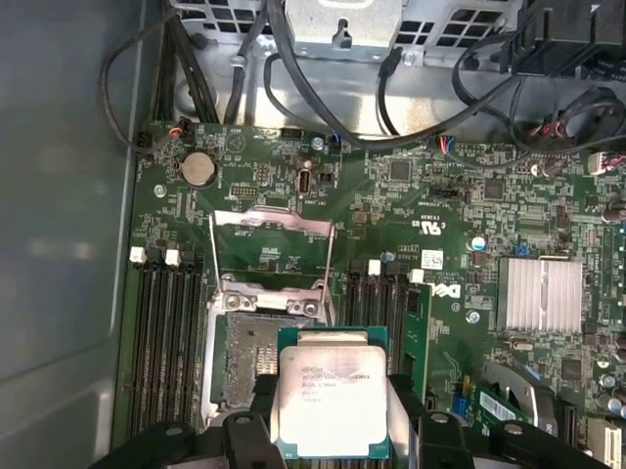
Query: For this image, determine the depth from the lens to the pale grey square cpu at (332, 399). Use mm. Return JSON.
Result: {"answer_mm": 155}
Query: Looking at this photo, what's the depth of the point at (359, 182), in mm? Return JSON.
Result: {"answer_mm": 238}
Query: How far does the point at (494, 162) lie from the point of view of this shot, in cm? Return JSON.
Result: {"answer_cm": 23.8}
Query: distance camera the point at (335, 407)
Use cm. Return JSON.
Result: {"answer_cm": 15.4}
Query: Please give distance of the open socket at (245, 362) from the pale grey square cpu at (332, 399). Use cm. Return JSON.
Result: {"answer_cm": 8.8}
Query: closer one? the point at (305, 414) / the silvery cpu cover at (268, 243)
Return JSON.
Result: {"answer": "point at (305, 414)"}
